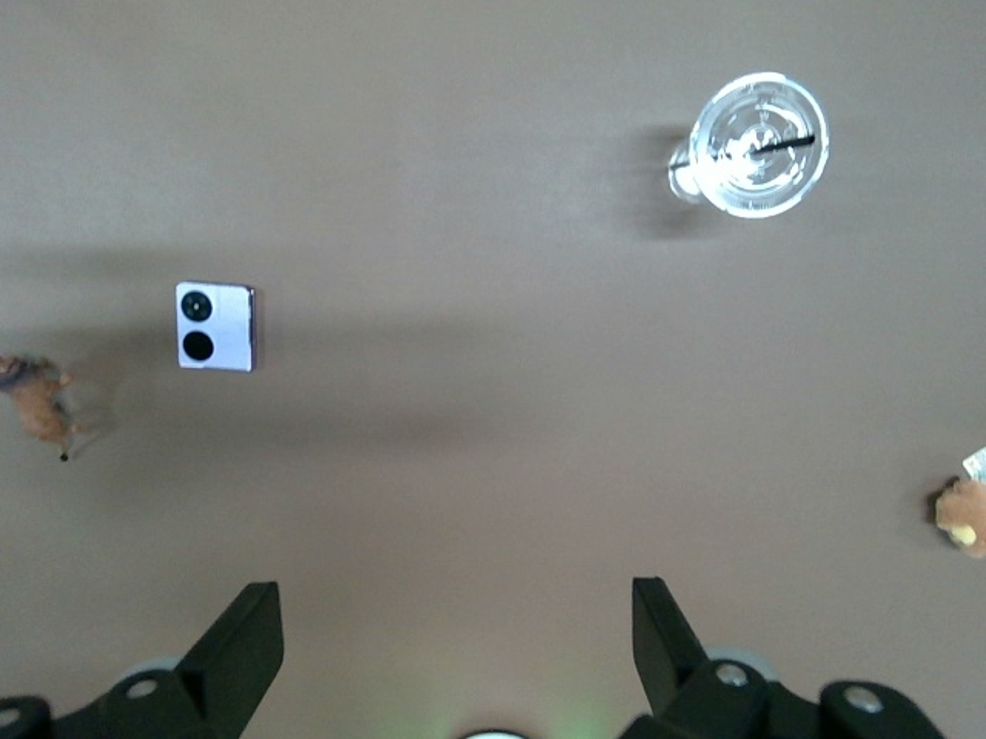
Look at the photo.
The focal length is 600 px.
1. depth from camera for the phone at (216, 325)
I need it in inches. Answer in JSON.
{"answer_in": 23.4}
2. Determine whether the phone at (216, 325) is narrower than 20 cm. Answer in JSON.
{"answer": true}
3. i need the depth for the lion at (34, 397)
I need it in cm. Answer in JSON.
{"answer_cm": 59.4}
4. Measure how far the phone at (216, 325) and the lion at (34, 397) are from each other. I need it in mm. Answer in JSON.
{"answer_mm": 198}
